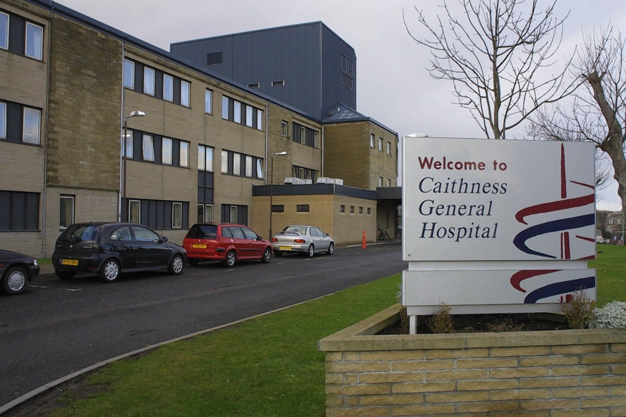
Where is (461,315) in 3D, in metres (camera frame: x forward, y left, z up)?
(5.98, -1.61, -1.16)

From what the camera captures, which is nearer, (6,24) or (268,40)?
(6,24)

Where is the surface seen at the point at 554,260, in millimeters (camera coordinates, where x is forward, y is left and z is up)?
(5281, -2315, -502)

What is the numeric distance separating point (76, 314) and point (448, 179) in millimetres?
7930

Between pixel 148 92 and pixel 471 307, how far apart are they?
980 inches

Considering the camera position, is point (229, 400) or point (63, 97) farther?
point (63, 97)

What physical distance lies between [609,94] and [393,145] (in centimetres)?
4197

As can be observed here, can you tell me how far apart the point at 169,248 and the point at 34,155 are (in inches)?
313

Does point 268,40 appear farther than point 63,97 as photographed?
Yes

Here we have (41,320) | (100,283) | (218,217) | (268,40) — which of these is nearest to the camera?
(41,320)

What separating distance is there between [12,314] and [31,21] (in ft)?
49.8

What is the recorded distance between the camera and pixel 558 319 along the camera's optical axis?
5.76 meters

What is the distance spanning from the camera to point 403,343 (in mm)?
4242

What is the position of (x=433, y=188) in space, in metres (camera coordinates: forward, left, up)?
(5.13, -1.12, 0.19)

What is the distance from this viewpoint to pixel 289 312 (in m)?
9.69

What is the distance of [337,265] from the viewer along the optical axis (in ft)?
71.9

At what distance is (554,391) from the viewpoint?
438 cm

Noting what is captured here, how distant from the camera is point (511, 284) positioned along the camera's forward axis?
521 centimetres

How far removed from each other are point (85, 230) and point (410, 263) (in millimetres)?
12447

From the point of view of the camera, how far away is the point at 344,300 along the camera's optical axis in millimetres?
11133

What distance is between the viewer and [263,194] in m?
36.5

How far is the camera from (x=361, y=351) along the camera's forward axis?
4.21 metres

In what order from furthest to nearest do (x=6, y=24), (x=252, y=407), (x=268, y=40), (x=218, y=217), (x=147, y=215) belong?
(x=268, y=40) → (x=218, y=217) → (x=147, y=215) → (x=6, y=24) → (x=252, y=407)
